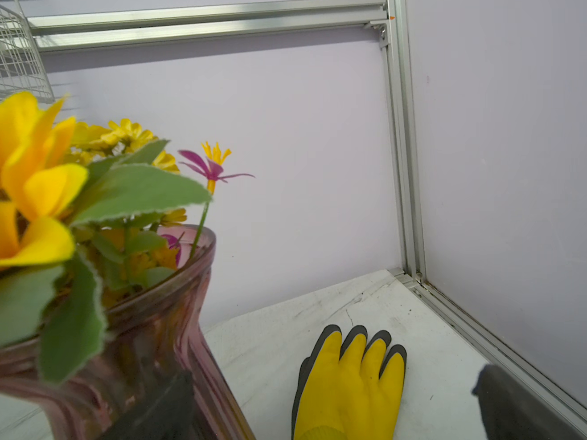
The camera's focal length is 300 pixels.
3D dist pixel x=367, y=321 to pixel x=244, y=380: 16.7 cm
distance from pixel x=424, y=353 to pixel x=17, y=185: 35.8 cm
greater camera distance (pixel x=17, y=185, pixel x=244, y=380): pixel x=244, y=380
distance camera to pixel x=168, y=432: 8.9 cm
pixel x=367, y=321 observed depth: 40.0 cm
